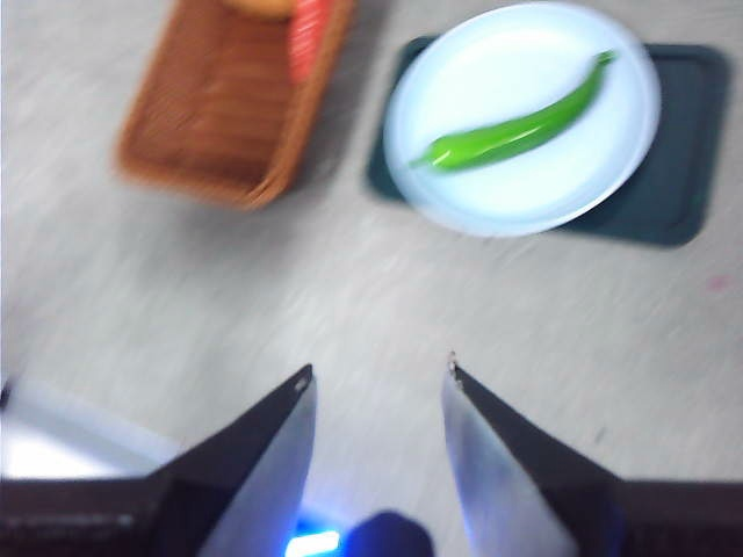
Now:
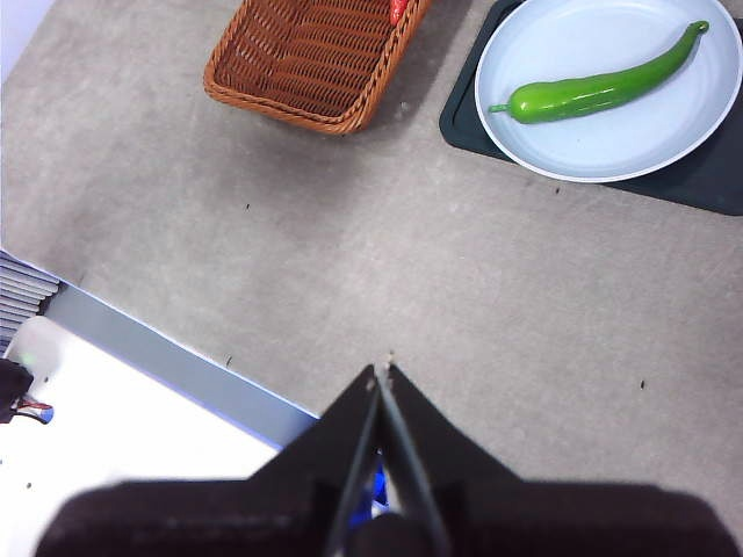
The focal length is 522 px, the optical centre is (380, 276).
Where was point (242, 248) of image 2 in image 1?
[178, 331]
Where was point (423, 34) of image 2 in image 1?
[336, 87]
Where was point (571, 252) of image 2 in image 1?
[511, 302]
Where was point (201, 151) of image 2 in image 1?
[126, 230]
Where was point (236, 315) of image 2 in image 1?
[180, 403]
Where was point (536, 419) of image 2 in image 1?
hidden
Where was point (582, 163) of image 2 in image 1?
[509, 208]
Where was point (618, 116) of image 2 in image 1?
[539, 156]
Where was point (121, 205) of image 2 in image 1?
[50, 296]
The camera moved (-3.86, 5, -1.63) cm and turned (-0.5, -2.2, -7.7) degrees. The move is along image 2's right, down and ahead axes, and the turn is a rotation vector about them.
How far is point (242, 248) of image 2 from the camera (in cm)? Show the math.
Same point in image 1: (178, 331)
Lens distortion: small
Corrected for the turn = (178, 331) rotated by (0.5, 2.2, 7.7) degrees = (196, 300)
Shift in y = 300 − 248 = 52 px
Pixels from centre = 300 − 276 = 24 px
Depth = (focal length × move down − pixels from centre × move ahead) ÷ shift = (522 × 5 − 24 × (-1.63)) ÷ 52 = (2610 − (-39.12)) ÷ 52 = 2649.12 ÷ 52 = 50.9 cm
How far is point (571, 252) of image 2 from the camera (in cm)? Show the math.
Same point in image 1: (511, 302)
Lens distortion: small
Corrected for the turn = (511, 302) rotated by (0.5, 2.2, 7.7) degrees = (528, 317)
Shift in y = 317 − 252 = 65 px
Pixels from centre = 317 − 276 = 41 px
Depth = (focal length × move down − pixels from centre × move ahead) ÷ shift = (522 × 5 − 41 × (-1.63)) ÷ 65 = (2610 − (-66.83)) ÷ 65 = 2676.83 ÷ 65 = 41.2 cm
